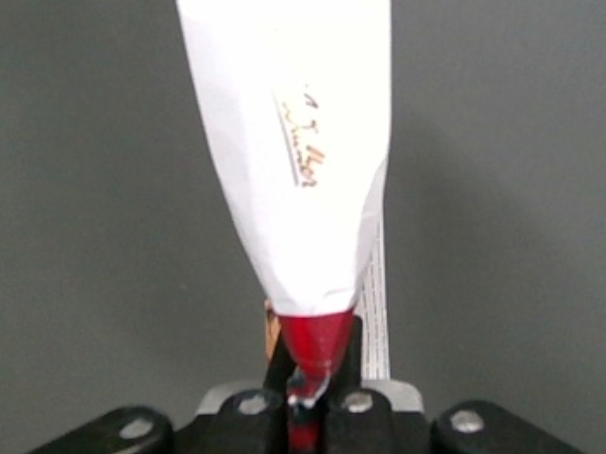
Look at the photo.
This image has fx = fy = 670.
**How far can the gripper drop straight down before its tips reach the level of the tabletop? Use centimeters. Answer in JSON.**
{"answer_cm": 19.1}

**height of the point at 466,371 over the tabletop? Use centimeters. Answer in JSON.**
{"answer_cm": 0.0}

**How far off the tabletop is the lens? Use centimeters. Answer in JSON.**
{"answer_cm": 34.3}

